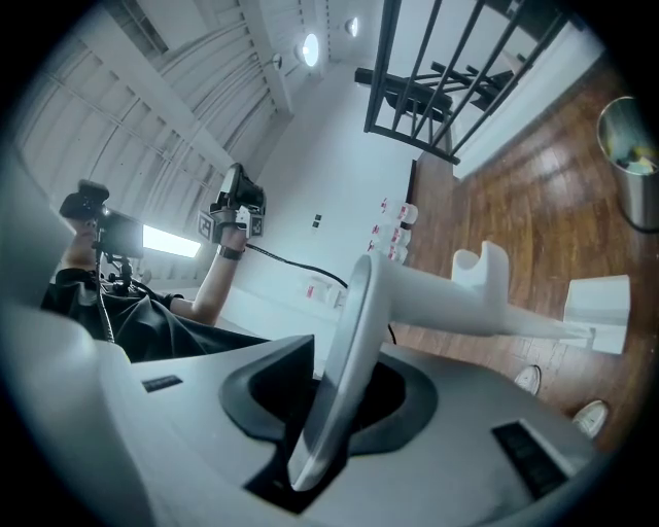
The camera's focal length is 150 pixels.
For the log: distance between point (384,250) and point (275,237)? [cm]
~165.1 cm
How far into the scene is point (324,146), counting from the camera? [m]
Approximately 2.376 m.
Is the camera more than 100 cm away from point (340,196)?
Yes.
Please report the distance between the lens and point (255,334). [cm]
211.7 cm or so.
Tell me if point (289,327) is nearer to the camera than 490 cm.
Yes.
